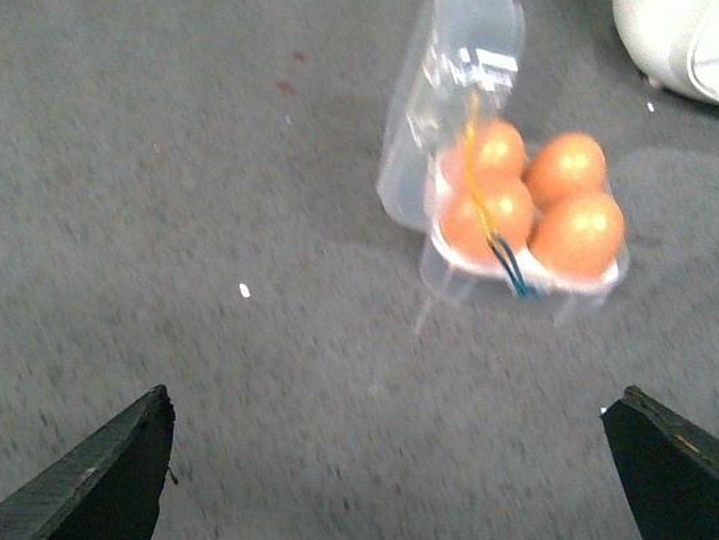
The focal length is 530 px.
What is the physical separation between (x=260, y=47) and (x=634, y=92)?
31.5 cm

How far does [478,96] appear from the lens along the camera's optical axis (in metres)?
0.198

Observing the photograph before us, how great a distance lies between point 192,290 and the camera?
262 millimetres

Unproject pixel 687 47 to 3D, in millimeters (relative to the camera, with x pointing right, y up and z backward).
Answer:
(247, 167, -415)

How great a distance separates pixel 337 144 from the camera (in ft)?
1.161

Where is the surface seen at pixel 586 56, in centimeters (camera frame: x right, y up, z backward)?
(20.5, 19.2, -49.4)

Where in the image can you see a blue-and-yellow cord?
(489, 220)

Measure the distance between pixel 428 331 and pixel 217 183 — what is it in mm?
151

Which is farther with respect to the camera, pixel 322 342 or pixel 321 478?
pixel 322 342

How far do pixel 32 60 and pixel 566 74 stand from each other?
41.7 cm

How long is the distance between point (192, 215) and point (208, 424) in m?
0.125

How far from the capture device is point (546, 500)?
8.73 inches

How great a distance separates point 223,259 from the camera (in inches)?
10.93

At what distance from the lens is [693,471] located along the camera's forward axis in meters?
0.080

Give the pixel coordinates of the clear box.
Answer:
(446, 268)

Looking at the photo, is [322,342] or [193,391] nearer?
[193,391]

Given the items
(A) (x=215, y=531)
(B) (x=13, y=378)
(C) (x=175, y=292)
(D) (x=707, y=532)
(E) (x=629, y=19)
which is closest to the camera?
(D) (x=707, y=532)

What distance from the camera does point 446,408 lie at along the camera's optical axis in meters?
0.242

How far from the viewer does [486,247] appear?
254 millimetres
